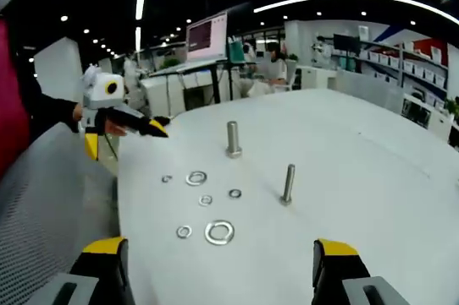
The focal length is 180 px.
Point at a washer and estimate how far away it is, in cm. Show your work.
Pixel: (218, 223)
Edge pixels: (205, 233), (234, 233)
Apparent size = 234 - 205 = 29 px
Physical size ≈ 3.4 cm
Depth = focal length × physical size / apparent size = 180 × 3.4 / 29 = 21.1 cm
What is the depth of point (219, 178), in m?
0.289
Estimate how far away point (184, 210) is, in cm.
23.8
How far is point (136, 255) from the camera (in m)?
0.181
